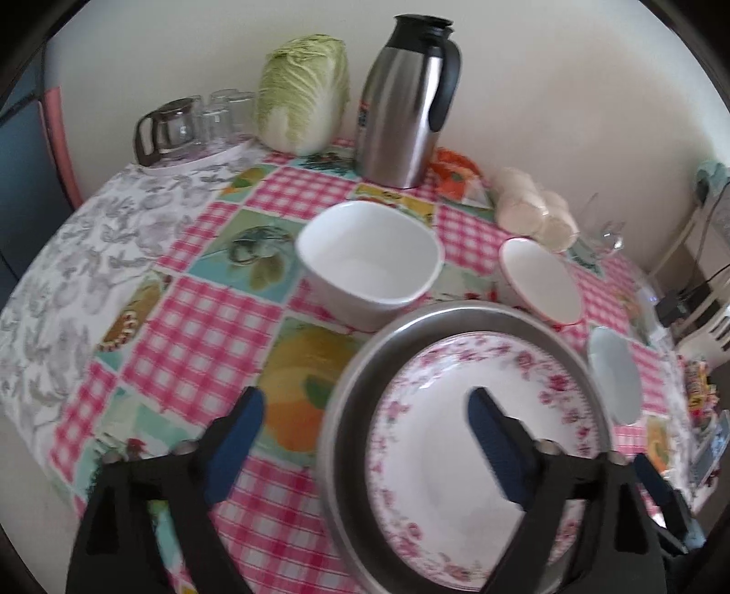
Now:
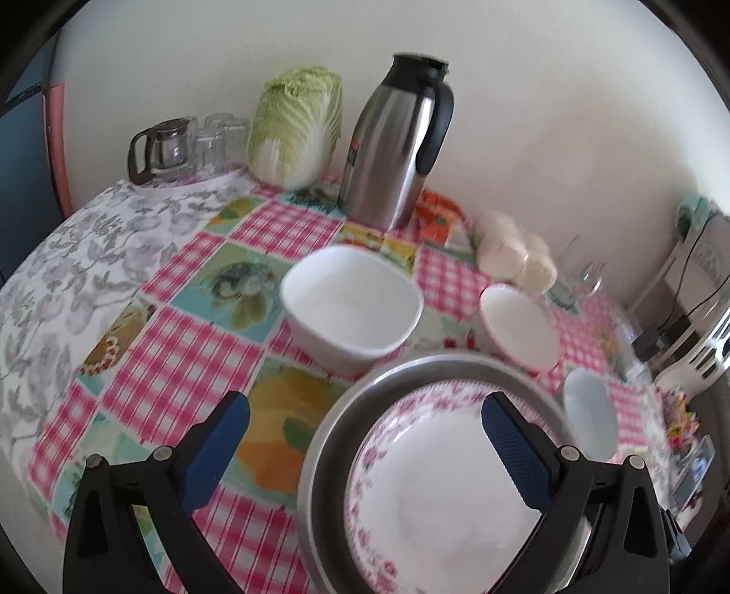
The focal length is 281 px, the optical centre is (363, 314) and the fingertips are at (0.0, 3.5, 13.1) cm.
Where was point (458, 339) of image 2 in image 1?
[480, 292]
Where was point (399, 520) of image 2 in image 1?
[424, 479]
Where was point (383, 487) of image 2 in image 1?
[408, 443]
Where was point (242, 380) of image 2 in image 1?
[261, 341]
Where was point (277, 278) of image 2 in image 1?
[293, 238]
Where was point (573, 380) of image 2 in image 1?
[597, 339]
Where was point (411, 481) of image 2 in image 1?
[436, 437]
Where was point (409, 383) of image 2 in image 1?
[432, 334]
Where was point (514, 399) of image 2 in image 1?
[539, 353]
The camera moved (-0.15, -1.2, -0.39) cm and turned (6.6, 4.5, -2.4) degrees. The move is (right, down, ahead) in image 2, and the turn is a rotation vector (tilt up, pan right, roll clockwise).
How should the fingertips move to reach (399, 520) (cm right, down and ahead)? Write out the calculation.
In image 1: (424, 479)
Lens distortion: too large to triangulate
Depth by eye ~ 14.2 cm
Right of the camera ~ 2.3 cm
Down from the camera ~ 13.1 cm
From the fingertips = (right, down, depth) - fingertips = (2.3, 13.1, 14.2) - (0.0, 3.5, 13.1) = (2.3, 9.6, 1.1) cm
Would the fingertips close on that exact spot? no
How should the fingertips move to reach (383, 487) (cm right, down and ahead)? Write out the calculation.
In image 1: (408, 443)
Lens distortion: too large to triangulate
Depth by eye ~ 15.6 cm
Right of the camera ~ 1.3 cm
Down from the camera ~ 11.2 cm
From the fingertips = (right, down, depth) - fingertips = (1.3, 11.2, 15.6) - (0.0, 3.5, 13.1) = (1.3, 7.7, 2.5) cm
Would the fingertips close on that exact spot? no
